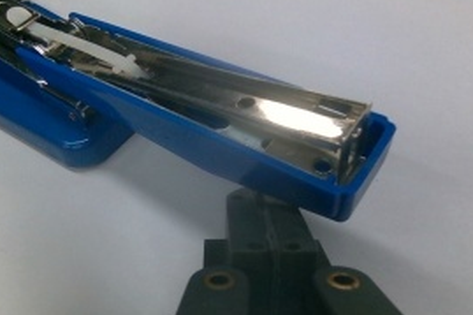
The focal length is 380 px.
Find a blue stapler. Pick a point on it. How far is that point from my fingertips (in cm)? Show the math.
Where the fingertips would meet: at (252, 217), depth: about 11.2 cm
Blue stapler: at (76, 83), depth: about 11.4 cm
Ahead = object depth - fingertip depth = 11.4 - 11.2 = 0.2 cm
Right of the fingertips: about -5.2 cm
Down from the fingertips: about -4.0 cm
Distance = sqrt(ahead^2 + right^2 + down^2) = sqrt(0.2^2 + (-5.2)^2 + (-4.0)^2) = 6.6 cm
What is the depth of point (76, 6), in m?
0.189
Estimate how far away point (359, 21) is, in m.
0.172
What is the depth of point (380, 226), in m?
0.117
